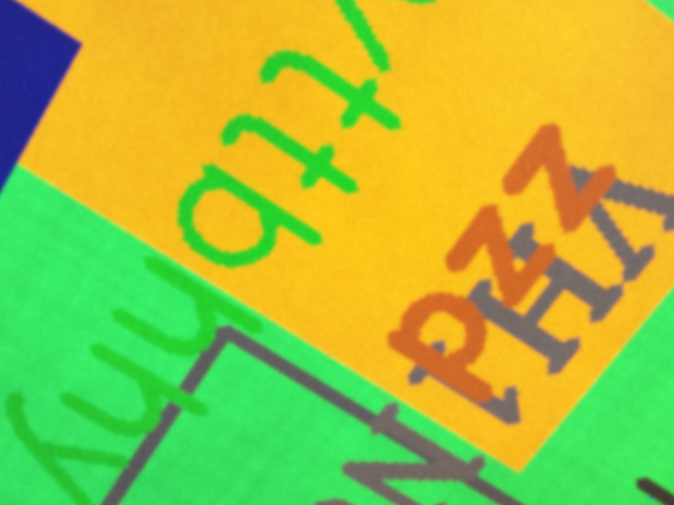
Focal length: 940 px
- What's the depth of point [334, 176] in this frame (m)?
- 0.125 m.
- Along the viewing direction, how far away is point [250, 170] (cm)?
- 12.6 cm.
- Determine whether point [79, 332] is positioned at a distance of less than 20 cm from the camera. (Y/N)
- Y.
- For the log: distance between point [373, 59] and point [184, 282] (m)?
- 0.040 m.
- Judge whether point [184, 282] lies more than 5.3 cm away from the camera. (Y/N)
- Y.
